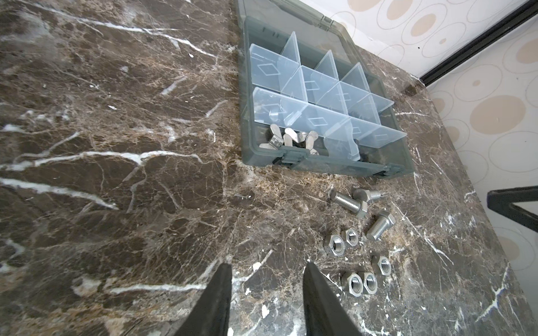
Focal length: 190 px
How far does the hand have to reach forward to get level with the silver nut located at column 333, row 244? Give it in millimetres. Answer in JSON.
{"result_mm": 120}
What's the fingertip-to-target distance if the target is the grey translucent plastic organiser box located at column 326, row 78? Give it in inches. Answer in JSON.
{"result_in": 11}
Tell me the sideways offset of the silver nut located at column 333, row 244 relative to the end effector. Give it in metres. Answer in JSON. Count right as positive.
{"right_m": 0.09}
